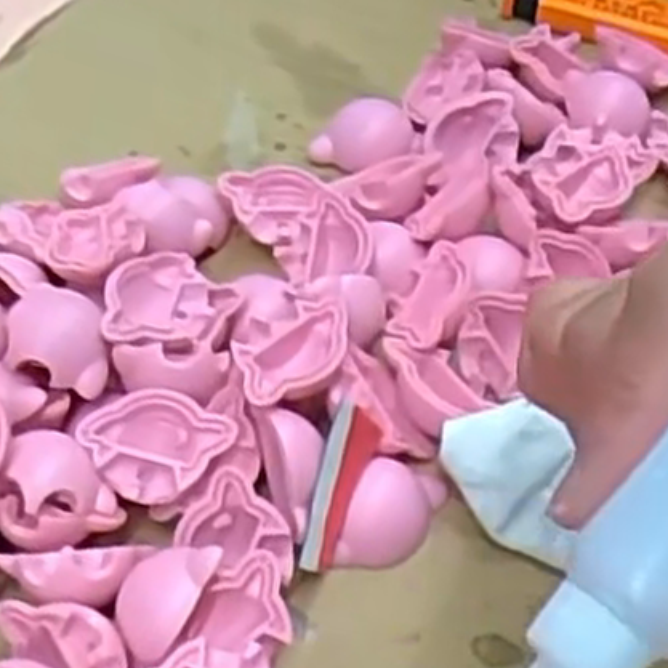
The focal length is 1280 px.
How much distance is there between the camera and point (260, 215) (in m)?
0.378

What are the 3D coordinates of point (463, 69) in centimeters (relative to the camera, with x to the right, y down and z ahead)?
(4.3, -8.7, 41.7)

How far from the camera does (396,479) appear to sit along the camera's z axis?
0.331 metres

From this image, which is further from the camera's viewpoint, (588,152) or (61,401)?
(588,152)

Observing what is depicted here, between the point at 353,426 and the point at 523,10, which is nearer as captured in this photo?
the point at 353,426

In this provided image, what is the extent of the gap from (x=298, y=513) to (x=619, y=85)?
186mm

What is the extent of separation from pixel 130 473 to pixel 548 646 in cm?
14.7

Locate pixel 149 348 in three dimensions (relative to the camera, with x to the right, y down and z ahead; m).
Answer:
(-0.047, 0.004, 0.327)

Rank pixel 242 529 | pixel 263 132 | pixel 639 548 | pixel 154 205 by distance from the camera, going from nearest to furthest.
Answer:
pixel 639 548, pixel 242 529, pixel 154 205, pixel 263 132

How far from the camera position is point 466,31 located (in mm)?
421

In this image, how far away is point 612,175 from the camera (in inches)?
15.25

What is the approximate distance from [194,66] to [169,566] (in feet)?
0.654

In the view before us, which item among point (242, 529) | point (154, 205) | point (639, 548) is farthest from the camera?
point (154, 205)

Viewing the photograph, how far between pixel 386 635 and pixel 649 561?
0.132m

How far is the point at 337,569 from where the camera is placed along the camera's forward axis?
32.6cm

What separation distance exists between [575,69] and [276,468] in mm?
181

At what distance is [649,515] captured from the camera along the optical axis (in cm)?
19.9

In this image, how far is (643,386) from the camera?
8.09 inches

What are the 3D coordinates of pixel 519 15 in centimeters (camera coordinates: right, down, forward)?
(6.7, -11.5, 46.0)

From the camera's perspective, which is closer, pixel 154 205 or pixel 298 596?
pixel 298 596

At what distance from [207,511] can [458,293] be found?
92mm

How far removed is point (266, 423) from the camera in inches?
12.68

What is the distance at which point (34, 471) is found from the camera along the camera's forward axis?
12.21 inches
